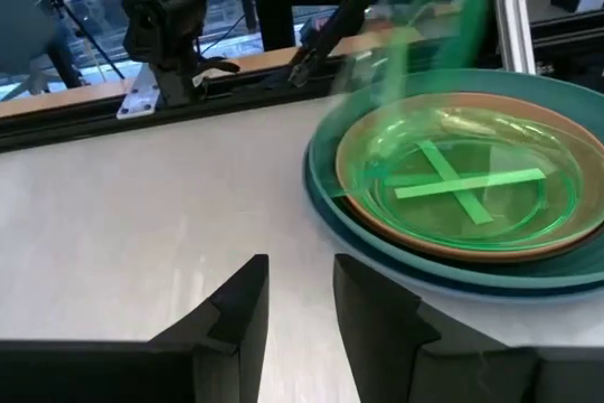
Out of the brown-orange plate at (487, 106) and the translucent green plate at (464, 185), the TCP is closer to the translucent green plate.
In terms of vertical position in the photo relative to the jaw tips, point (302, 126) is further up.
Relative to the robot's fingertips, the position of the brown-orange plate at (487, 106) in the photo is higher.
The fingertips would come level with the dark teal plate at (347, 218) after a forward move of 5 inches.
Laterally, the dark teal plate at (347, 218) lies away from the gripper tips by 2 inches to the right.
